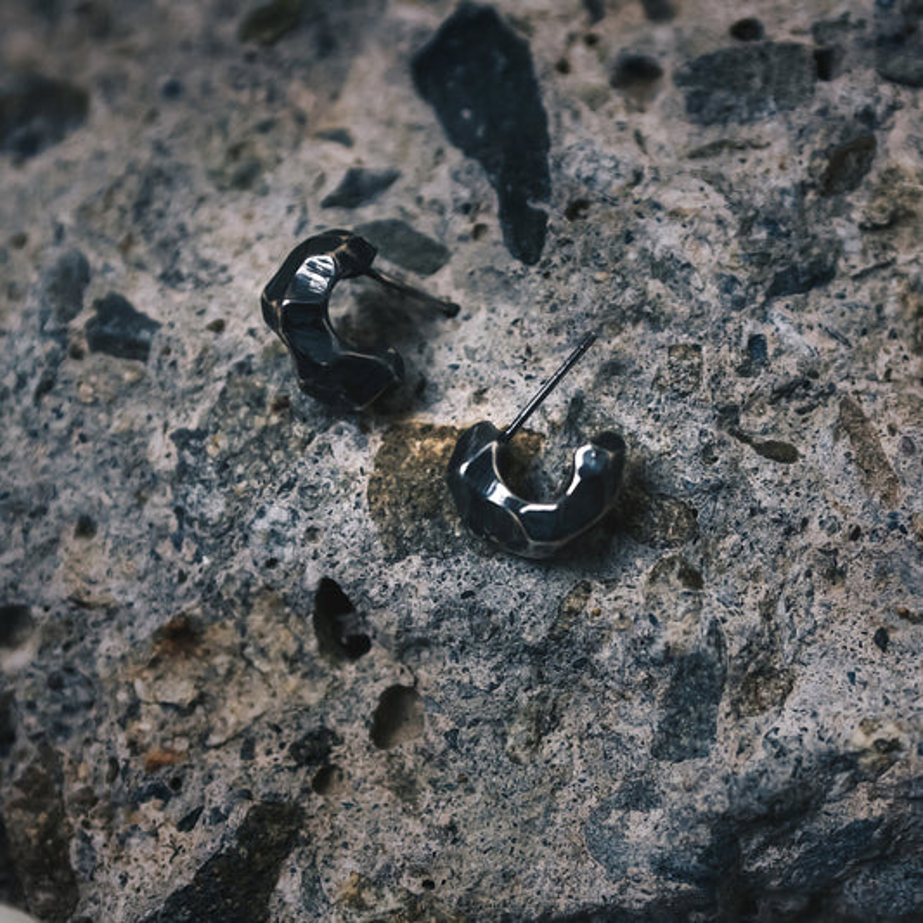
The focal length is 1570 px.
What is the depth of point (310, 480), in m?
0.13
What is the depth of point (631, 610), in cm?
12.4
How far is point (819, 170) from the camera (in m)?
0.13
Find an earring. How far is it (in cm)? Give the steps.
Position in the image: (518, 511)
Opposite edges: (459, 509), (624, 451)
Apparent size = sqrt((624 - 459)^2 + (509 - 451)^2) = 175 px
Actual size ≈ 1.4 cm
Depth = focal length * actual size / apparent size = 1570 * 1.4 / 175 = 12.6 cm
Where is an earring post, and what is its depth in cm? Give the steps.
Position in the image: (549, 387)
Opposite edges: (503, 438), (593, 333)
Apparent size = sqrt((593 - 503)^2 + (438 - 333)^2) = 138 px
Actual size ≈ 1.1 cm
Depth = focal length * actual size / apparent size = 1570 * 1.1 / 138 = 12.5 cm
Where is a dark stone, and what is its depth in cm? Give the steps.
Position in the image: (747, 82)
Opposite edges: (686, 94), (816, 68)
Apparent size = sqrt((816 - 686)^2 + (94 - 68)^2) = 133 px
Actual size ≈ 1.2 cm
Depth = focal length * actual size / apparent size = 1570 * 1.2 / 133 = 14.2 cm
